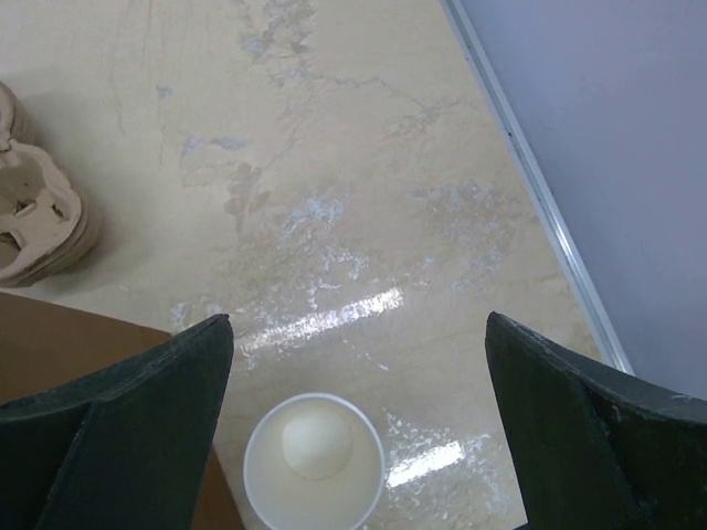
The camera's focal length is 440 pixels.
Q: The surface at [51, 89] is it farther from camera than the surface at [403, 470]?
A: yes
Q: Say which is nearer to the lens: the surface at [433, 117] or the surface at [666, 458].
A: Looks like the surface at [666, 458].
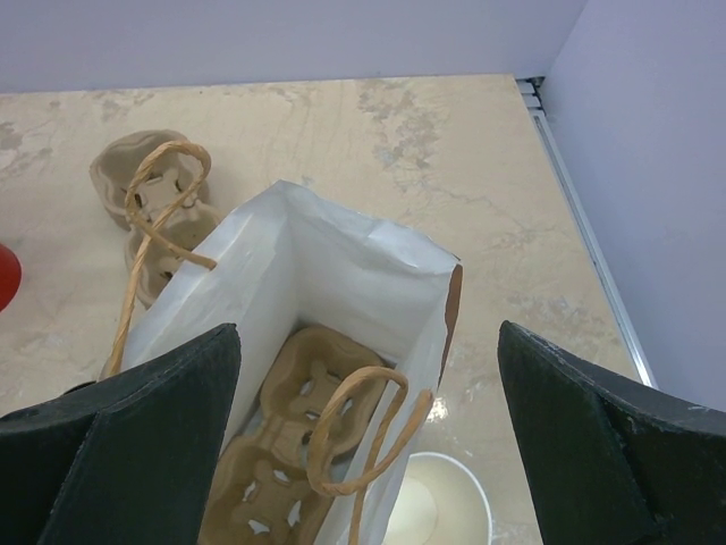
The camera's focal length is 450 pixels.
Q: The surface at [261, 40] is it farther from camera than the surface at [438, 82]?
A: no
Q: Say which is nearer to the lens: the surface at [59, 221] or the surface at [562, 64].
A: Looks like the surface at [59, 221].
